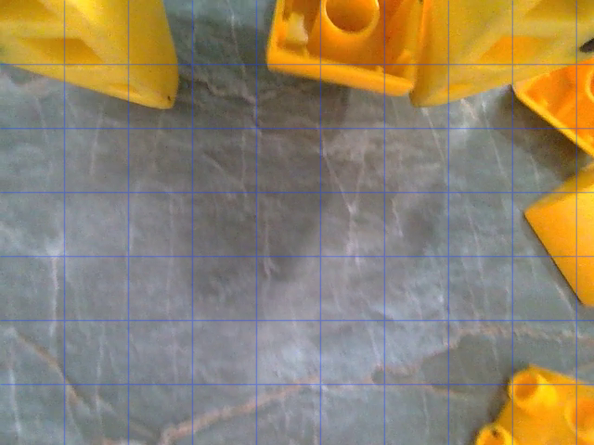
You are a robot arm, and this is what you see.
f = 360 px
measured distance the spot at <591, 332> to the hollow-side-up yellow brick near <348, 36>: 0.104 meters
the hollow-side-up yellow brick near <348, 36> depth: 0.081 meters
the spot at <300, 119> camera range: 0.097 meters
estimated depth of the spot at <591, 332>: 0.101 meters
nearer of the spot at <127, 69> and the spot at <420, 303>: the spot at <127, 69>
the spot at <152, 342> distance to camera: 0.086 meters
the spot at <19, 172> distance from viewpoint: 0.087 meters
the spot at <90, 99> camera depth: 0.090 meters
